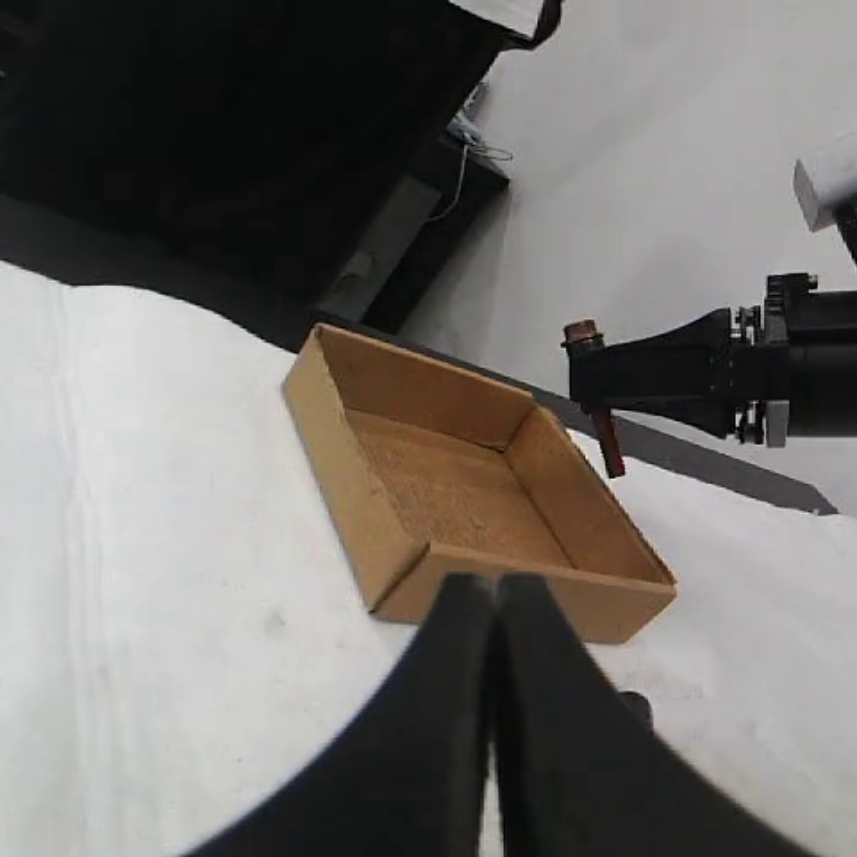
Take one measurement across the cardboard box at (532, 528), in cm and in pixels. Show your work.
True span: about 18.2 cm
Edge pixels: (310, 456), (668, 572)
Span in pixels = sqrt((668 - 310)^2 + (572 - 456)^2) = 376 px
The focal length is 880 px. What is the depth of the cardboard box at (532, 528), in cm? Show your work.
Depth = focal length * true span / span in pixels = 880 * 18.2 / 376 = 42.6 cm
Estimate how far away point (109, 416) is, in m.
0.345
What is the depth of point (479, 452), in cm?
51.1
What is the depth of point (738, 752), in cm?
41.4
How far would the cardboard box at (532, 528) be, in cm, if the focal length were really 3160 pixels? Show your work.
Depth = focal length * true span / span in pixels = 3160 * 18.2 / 376 = 153.0 cm
